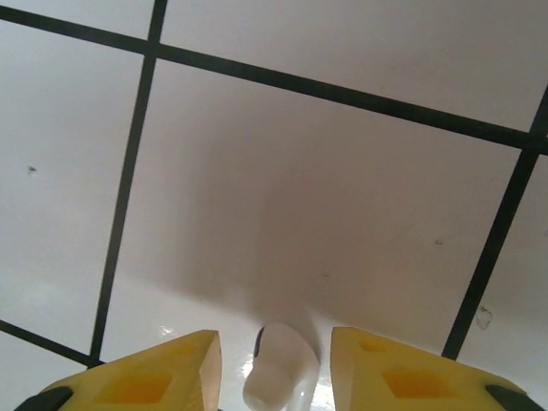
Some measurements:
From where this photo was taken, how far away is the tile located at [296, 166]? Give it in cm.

10.0 centimetres

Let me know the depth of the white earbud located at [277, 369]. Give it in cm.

9.7 centimetres

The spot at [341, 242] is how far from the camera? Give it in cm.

10.0 centimetres

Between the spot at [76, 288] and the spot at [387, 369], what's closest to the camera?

the spot at [387, 369]

